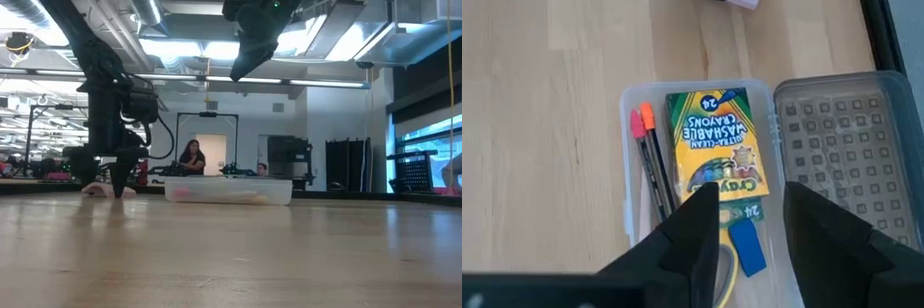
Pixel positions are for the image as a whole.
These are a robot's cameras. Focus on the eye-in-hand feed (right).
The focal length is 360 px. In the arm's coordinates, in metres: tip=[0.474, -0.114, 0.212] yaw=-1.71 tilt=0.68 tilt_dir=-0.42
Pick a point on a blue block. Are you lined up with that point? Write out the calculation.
Blue block: pixel (747, 244)
Going straight down, the gripper lands at: (672, 232)
Offset right in the picture ≈ 0.063 m
Offset up in the picture ≈ -0.011 m
Picture right, in the arm's axes = (cos(yaw), sin(yaw)) = (cos(-1.71), sin(-1.71)) = (-0.139, -0.990)
Picture up, in the arm's axes = (-sin(yaw), cos(yaw)) = (0.990, -0.139)
Move = offset right × picture right + offset up × picture up = 0.063 × (-0.139, -0.990) + (-0.011) × (0.990, -0.139) = (-0.020, -0.061) m
New position = tip + move = (0.474, -0.114) + (-0.020, -0.061) = (0.454, -0.175) m
Distance to move = √((-0.020)² + (-0.061)²) = 0.064 m
Lined up (within 0.02 m)? 0.064 ≥ 0.02, so no
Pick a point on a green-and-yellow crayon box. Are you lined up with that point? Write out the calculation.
Green-and-yellow crayon box: pixel (714, 147)
Going straight down, the gripper lands at: (672, 232)
Offset right in the picture ≈ 0.029 m
Offset up in the picture ≈ 0.067 m
Picture right, in the arm's axes = (cos(yaw), sin(yaw)) = (cos(-1.71), sin(-1.71)) = (-0.139, -0.990)
Picture up, in the arm's axes = (-sin(yaw), cos(yaw)) = (0.990, -0.139)
Move = offset right × picture right + offset up × picture up = 0.029 × (-0.139, -0.990) + 0.067 × (0.990, -0.139) = (0.062, -0.038) m
New position = tip + move = (0.474, -0.114) + (0.062, -0.038) = (0.536, -0.152) m
Distance to move = √(0.062² + (-0.038)²) = 0.073 m
Lined up (within 0.02 m)? 0.073 ≥ 0.02, so no
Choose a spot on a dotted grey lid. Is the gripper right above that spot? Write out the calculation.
Dotted grey lid: pixel (854, 158)
Going straight down, the gripper lands at: (672, 232)
Offset right in the picture ≈ 0.176 m
Offset up in the picture ≈ 0.071 m
Picture right, in the arm's axes = (cos(yaw), sin(yaw)) = (cos(-1.71), sin(-1.71)) = (-0.139, -0.990)
Picture up, in the arm's axes = (-sin(yaw), cos(yaw)) = (0.990, -0.139)
Move = offset right × picture right + offset up × picture up = 0.176 × (-0.139, -0.990) + 0.071 × (0.990, -0.139) = (0.046, -0.184) m
New position = tip + move = (0.474, -0.114) + (0.046, -0.184) = (0.520, -0.298) m
Distance to move = √(0.046² + (-0.184)²) = 0.190 m
Lined up (within 0.02 m)? 0.190 ≥ 0.02, so no
